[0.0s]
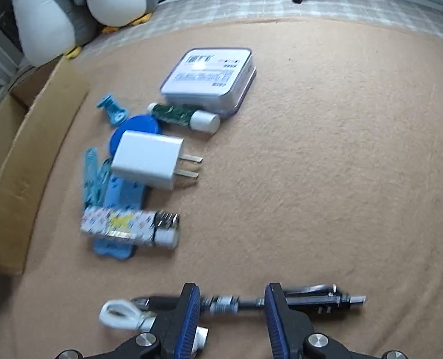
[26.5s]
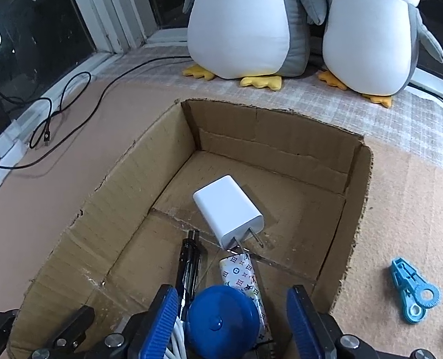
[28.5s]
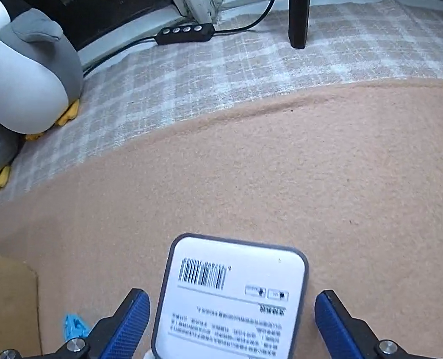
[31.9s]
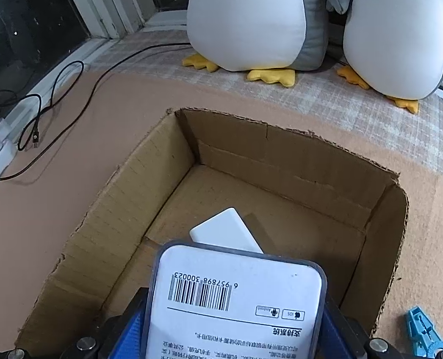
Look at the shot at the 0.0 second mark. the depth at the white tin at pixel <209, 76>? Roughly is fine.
Roughly 211 mm.
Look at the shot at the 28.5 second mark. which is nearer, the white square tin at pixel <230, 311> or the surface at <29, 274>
The white square tin at pixel <230, 311>, by the look of it.
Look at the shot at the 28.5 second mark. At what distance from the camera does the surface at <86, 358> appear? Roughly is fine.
The surface at <86, 358> sits about 59 mm away.
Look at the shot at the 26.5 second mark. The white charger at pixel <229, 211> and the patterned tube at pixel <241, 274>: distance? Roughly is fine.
45 mm
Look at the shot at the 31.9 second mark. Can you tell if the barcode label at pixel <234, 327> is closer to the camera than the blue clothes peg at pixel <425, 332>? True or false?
true
